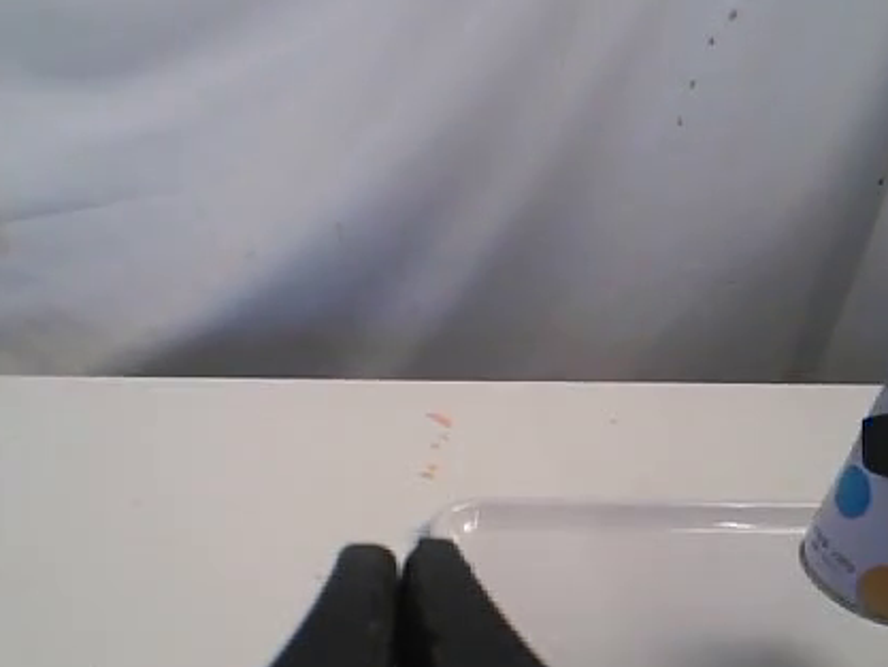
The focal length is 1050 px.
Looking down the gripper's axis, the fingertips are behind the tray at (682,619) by 35.8 cm.
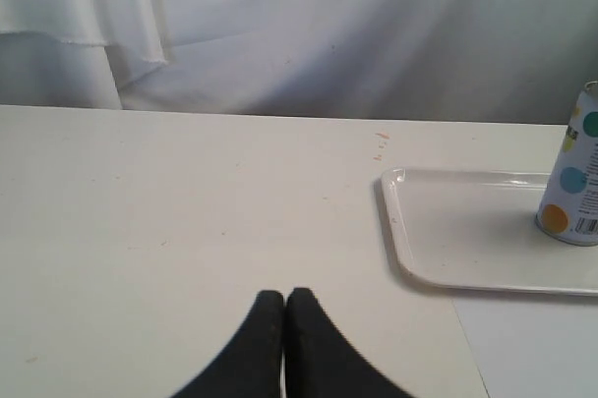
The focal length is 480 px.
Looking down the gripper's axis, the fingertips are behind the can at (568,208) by 31.8 cm.
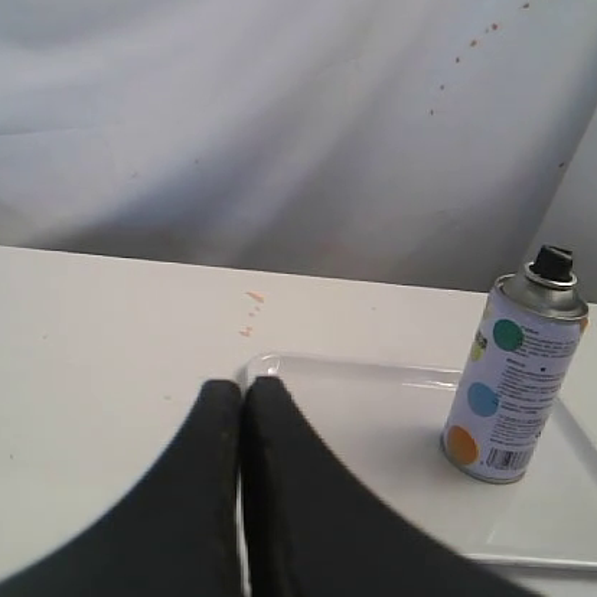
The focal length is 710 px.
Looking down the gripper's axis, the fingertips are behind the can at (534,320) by 31.7 cm.
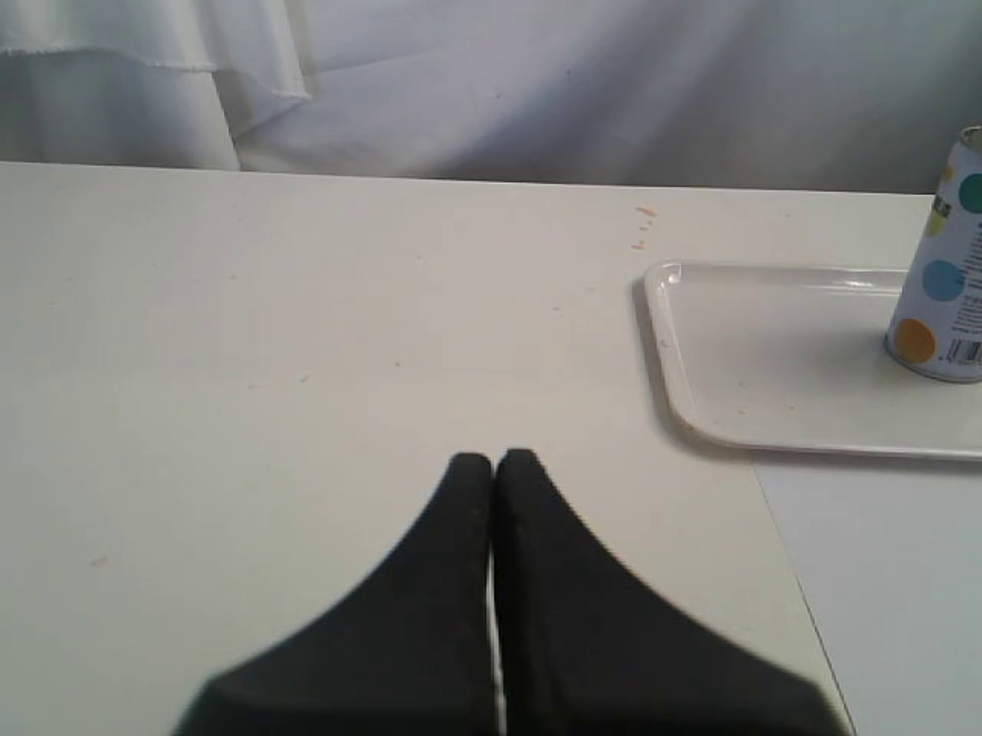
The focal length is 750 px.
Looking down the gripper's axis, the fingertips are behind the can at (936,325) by 31.8 cm.
